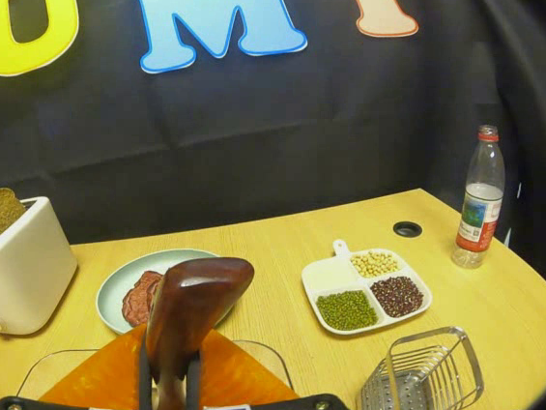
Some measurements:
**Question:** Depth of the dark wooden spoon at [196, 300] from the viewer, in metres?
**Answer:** roughly 0.08 m

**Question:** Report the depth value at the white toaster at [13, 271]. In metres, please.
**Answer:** roughly 0.29 m

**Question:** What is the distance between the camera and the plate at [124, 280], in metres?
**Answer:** roughly 0.45 m

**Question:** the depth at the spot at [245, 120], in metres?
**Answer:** roughly 0.62 m

